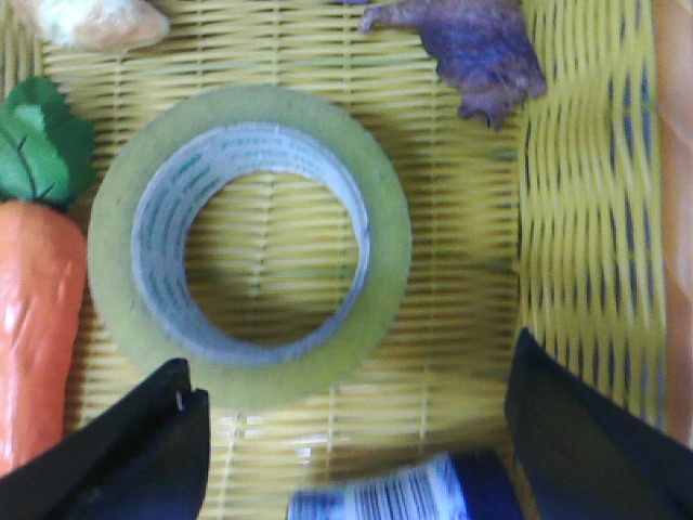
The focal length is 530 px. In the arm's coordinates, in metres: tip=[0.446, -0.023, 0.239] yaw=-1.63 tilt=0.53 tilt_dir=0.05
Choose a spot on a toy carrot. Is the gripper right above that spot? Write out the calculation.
Toy carrot: pixel (47, 145)
Spot straight below the gripper: (372, 365)
Offset right in the picture ≈ -0.120 m
Offset up in the picture ≈ 0.087 m
Picture right, in the arm's axes = (cos(yaw), sin(yaw)) = (cos(-1.63), sin(-1.63)) = (-0.059, -0.998)
Picture up, in the arm's axes = (-sin(yaw), cos(yaw)) = (0.998, -0.059)
Move = offset right × picture right + offset up × picture up = -0.120 × (-0.059, -0.998) + 0.087 × (0.998, -0.059) = (0.094, 0.115) m
Target = tip + move = (0.446, -0.023) + (0.094, 0.115) = (0.540, 0.092) m
Length of the move = √(0.094² + 0.115²) = 0.149 m
Lined up (within 0.02 m)? 0.149 ≥ 0.02, so no
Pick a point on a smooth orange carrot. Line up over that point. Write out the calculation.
Smooth orange carrot: pixel (41, 243)
Spot straight below the gripper: (372, 365)
Offset right in the picture ≈ -0.124 m
Offset up in the picture ≈ 0.051 m
Picture right, in the arm's axes = (cos(yaw), sin(yaw)) = (cos(-1.63), sin(-1.63)) = (-0.059, -0.998)
Picture up, in the arm's axes = (-sin(yaw), cos(yaw)) = (0.998, -0.059)
Move = offset right × picture right + offset up × picture up = -0.124 × (-0.059, -0.998) + 0.051 × (0.998, -0.059) = (0.058, 0.121) m
Target = tip + move = (0.446, -0.023) + (0.058, 0.121) = (0.504, 0.098) m
Length of the move = √(0.058² + 0.121²) = 0.134 m
Lined up before the move (within 0.02 m)? 0.134 ≥ 0.02, so no
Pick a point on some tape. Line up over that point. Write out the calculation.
Tape: pixel (224, 134)
Spot straight below the gripper: (372, 365)
Offset right in the picture ≈ -0.048 m
Offset up in the picture ≈ 0.084 m
Picture right, in the arm's axes = (cos(yaw), sin(yaw)) = (cos(-1.63), sin(-1.63)) = (-0.059, -0.998)
Picture up, in the arm's axes = (-sin(yaw), cos(yaw)) = (0.998, -0.059)
Move = offset right × picture right + offset up × picture up = -0.048 × (-0.059, -0.998) + 0.084 × (0.998, -0.059) = (0.087, 0.043) m
Target = tip + move = (0.446, -0.023) + (0.087, 0.043) = (0.533, 0.020) m
Length of the move = √(0.087² + 0.043²) = 0.097 m
Lined up before the move (within 0.02 m)? 0.097 ≥ 0.02, so no
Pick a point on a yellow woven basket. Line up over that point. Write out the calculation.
Yellow woven basket: pixel (537, 213)
Spot straight below the gripper: (372, 365)
Offset right in the picture ≈ 0.069 m
Offset up in the picture ≈ 0.061 m
Picture right, in the arm's axes = (cos(yaw), sin(yaw)) = (cos(-1.63), sin(-1.63)) = (-0.059, -0.998)
Picture up, in the arm's axes = (-sin(yaw), cos(yaw)) = (0.998, -0.059)
Move = offset right × picture right + offset up × picture up = 0.069 × (-0.059, -0.998) + 0.061 × (0.998, -0.059) = (0.057, -0.072) m
Target = tip + move = (0.446, -0.023) + (0.057, -0.072) = (0.503, -0.095) m
Length of the move = √(0.057² + (-0.072)²) = 0.092 m
Lined up before the move (within 0.02 m)? 0.092 ≥ 0.02, so no
